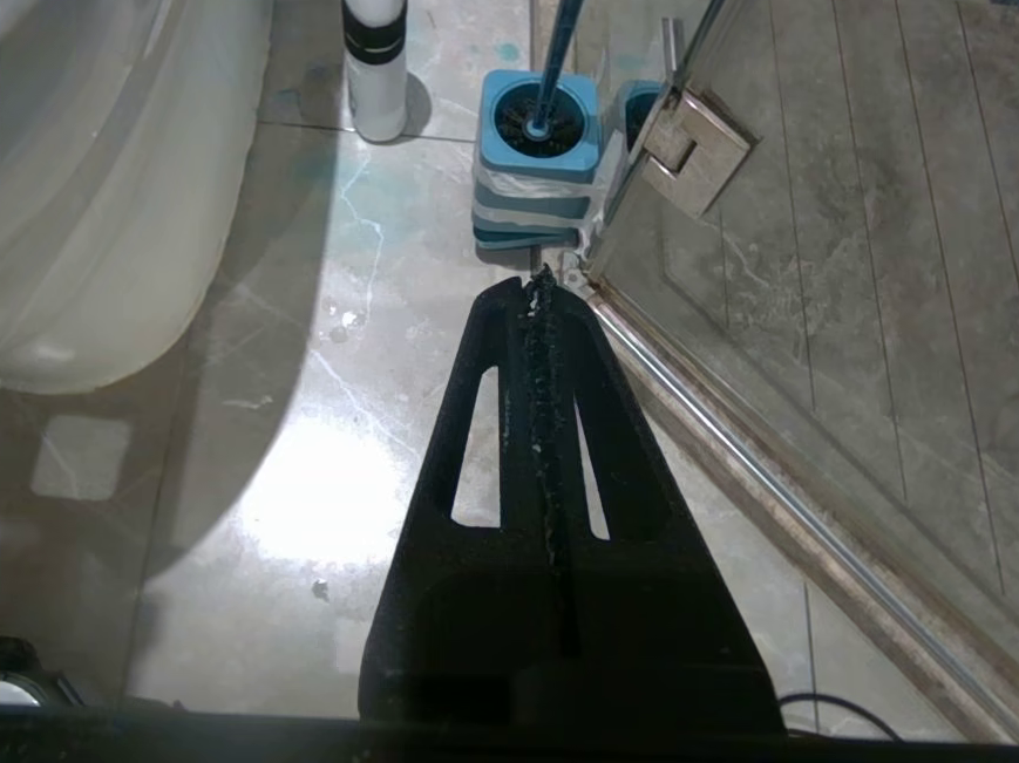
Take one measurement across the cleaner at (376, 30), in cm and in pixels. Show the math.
Physical size: about 5.6 cm
Endpoints: (342, 32), (406, 29)
Size in the image = sqrt((406 - 342)^2 + (32 - 29)^2) = 64 px
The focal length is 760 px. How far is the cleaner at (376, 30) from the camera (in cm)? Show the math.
Depth = focal length * physical size / size in the image = 760 * 5.6 / 64 = 66.5 cm
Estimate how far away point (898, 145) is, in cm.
39.8
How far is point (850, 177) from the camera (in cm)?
43.0
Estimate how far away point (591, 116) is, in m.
0.645
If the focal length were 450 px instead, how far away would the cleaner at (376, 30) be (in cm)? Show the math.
Depth = focal length * physical size / size in the image = 450 * 5.6 / 64 = 39.4 cm
